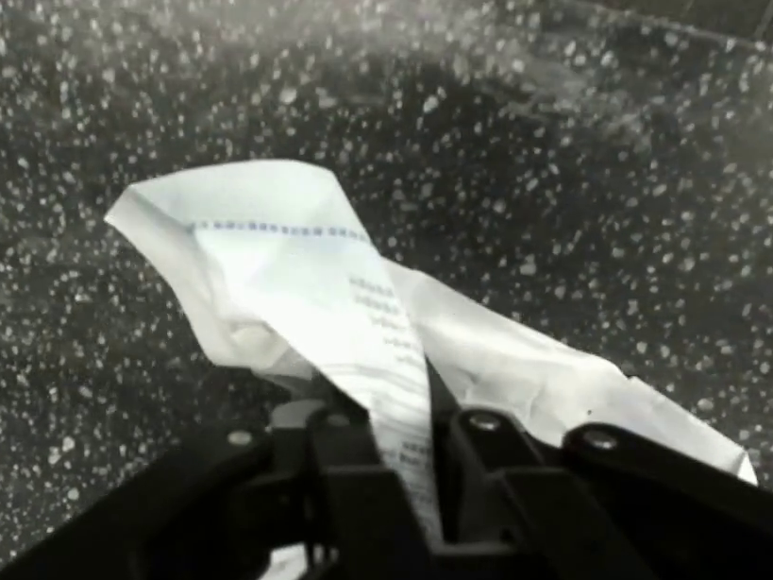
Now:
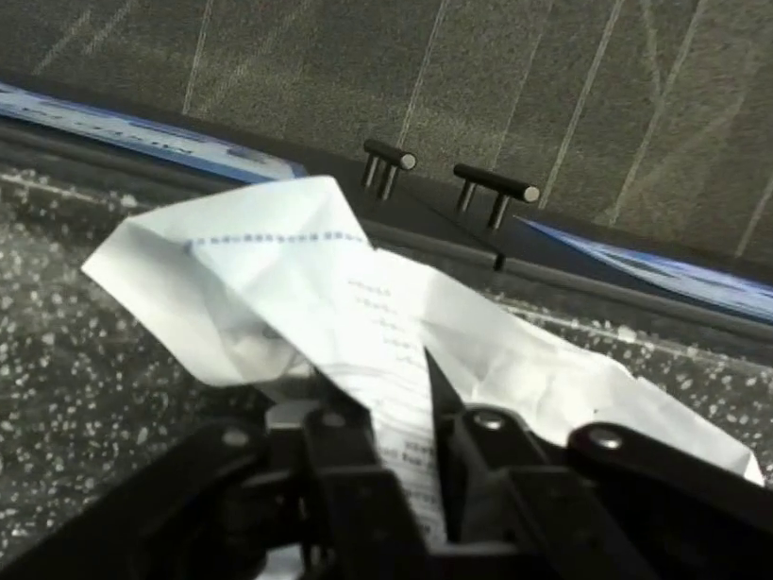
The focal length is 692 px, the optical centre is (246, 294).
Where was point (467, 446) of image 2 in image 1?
on the gripper
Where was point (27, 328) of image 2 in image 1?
[87, 67]
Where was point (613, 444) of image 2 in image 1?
on the gripper
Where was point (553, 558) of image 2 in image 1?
on the gripper
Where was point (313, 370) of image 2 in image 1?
moved
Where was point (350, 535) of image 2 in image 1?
on the gripper
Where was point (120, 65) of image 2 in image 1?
out of view
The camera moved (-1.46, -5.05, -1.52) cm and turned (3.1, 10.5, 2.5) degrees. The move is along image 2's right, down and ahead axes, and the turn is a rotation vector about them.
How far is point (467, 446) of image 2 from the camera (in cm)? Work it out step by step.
Same point in image 1: it moves with the camera, so can't triangulate
Depth by eye ~ 12.4 cm
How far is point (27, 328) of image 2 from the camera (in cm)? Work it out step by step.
Same point in image 1: (87, 67)
Lens distortion: small
Corrected for the turn = (87, 67) rotated by (-3.1, -10.5, -2.5) degrees = (-60, 105)
Parallax in y = 105 - 328 = -223 px
Pixels from centre = 105 - 294 = -189 px
Depth = (focal length * move down - pixels from centre * move ahead) / parallax = (692 * (-5.05) - (-189) * (-1.52)) / (-223) = (-3494.6 - 287.28) / (-223) = -3781.88 / (-223) = 17.0 cm
